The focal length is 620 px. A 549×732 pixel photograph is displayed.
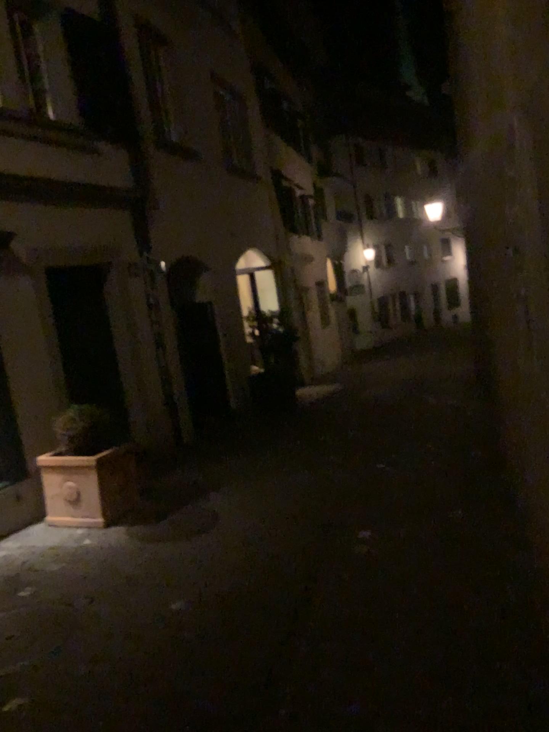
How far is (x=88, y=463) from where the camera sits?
15.6 ft

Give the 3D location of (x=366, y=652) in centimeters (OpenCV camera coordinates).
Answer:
(41, 130, 271)

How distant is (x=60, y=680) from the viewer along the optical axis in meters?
2.80

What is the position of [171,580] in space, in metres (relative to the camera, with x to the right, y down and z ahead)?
(-0.61, 1.34, 3.71)

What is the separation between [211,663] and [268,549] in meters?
1.28

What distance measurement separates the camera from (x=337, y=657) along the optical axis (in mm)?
2707

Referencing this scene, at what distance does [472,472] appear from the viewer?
495 cm

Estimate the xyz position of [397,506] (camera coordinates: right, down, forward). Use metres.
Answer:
(0.91, 1.08, 4.49)

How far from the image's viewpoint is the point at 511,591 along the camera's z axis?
2.97 meters

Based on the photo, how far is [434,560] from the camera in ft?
11.4

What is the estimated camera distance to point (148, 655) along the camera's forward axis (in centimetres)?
291

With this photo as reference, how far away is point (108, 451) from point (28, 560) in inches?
38.8

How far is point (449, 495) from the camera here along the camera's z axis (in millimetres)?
4527

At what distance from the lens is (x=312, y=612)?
3137 millimetres
